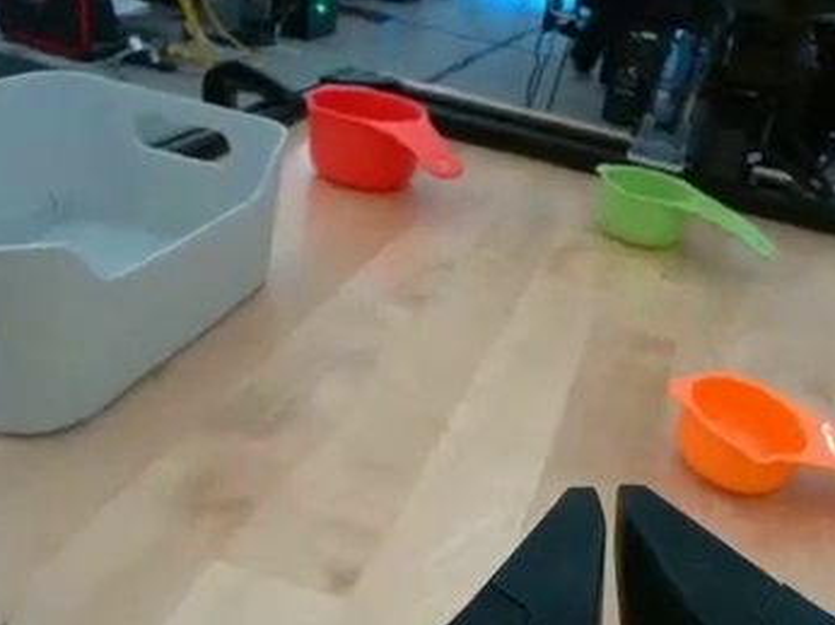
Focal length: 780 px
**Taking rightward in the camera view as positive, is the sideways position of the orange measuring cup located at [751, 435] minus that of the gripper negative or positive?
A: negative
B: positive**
B

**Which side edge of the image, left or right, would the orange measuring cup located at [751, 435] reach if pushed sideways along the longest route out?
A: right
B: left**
B

